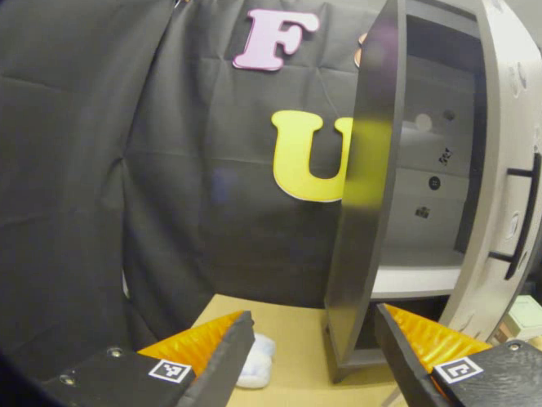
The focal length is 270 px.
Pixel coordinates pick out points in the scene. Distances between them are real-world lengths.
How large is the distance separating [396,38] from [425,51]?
0.314 meters

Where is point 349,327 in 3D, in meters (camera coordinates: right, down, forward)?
(0.141, 0.278, 0.439)

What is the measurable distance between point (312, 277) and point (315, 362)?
368mm

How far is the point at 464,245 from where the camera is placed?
0.618m

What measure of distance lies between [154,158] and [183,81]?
34.3cm

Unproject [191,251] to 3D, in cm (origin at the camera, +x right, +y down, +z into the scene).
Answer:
(-30.2, 20.5, 93.6)

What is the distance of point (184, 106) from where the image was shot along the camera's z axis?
0.854 meters

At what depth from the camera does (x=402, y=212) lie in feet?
2.210

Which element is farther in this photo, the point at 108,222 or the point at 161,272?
the point at 161,272

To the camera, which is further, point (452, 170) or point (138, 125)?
point (138, 125)

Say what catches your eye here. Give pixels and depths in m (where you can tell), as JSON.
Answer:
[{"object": "dark cabinet", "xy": [361, 194]}, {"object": "white shelf", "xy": [410, 280], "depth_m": 0.460}]

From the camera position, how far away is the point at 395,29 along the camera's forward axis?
1.058ft

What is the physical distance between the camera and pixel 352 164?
2.063 ft

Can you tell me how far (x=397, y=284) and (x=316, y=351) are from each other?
40.3 cm

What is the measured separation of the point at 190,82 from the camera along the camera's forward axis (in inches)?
33.41

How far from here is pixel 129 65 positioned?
73.2cm

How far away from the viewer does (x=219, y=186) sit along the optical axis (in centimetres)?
88.2

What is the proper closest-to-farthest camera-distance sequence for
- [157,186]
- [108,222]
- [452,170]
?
[452,170]
[108,222]
[157,186]
